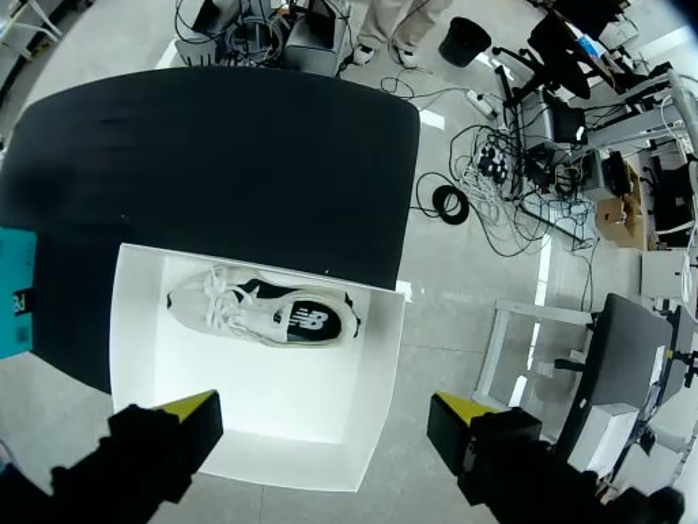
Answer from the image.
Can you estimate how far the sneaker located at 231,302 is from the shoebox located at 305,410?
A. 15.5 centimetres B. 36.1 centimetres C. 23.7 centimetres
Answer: C
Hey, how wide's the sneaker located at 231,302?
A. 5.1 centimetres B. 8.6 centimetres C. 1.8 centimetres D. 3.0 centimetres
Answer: B
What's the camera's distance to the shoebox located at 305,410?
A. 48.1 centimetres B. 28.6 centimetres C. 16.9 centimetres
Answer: A
